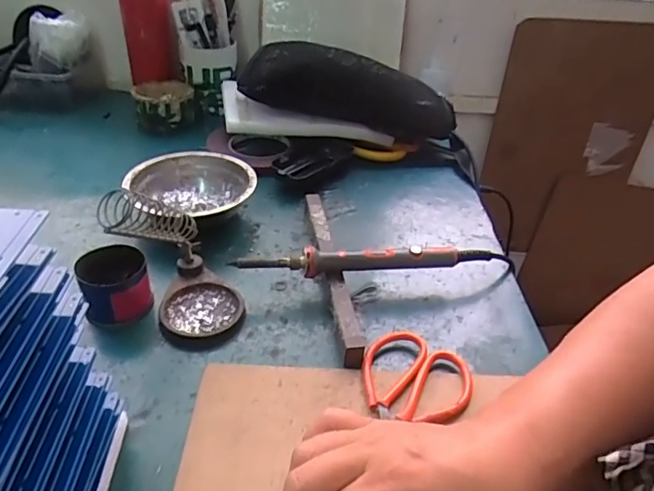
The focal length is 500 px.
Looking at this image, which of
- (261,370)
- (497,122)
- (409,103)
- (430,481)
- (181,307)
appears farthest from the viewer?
(497,122)

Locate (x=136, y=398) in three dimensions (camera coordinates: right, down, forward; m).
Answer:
(-0.130, 0.104, 0.342)

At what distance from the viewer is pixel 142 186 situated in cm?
51.2

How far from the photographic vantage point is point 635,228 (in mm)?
847

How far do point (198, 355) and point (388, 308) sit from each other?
164 millimetres

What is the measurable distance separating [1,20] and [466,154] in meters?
0.673

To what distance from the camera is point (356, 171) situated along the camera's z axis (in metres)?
0.611

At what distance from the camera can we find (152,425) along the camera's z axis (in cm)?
32.8

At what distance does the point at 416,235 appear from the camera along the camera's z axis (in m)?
0.515

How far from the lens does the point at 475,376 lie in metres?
0.373

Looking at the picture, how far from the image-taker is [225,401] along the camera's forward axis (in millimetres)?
343

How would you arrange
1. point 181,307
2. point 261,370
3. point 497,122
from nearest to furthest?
point 261,370 → point 181,307 → point 497,122

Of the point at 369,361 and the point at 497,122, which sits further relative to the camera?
the point at 497,122

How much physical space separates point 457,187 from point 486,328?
8.87 inches

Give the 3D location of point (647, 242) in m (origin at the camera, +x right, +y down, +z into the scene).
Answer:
(0.548, -0.006, 0.856)

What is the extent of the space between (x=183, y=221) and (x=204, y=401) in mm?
149

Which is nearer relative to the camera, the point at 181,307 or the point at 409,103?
the point at 181,307

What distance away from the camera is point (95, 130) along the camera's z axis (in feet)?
2.183

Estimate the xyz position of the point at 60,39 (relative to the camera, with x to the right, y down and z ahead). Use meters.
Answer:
(-0.353, -0.273, 0.668)

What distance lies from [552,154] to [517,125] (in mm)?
89

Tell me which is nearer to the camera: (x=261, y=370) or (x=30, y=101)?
(x=261, y=370)

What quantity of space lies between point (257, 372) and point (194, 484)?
0.289ft

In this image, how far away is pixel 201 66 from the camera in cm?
66.8
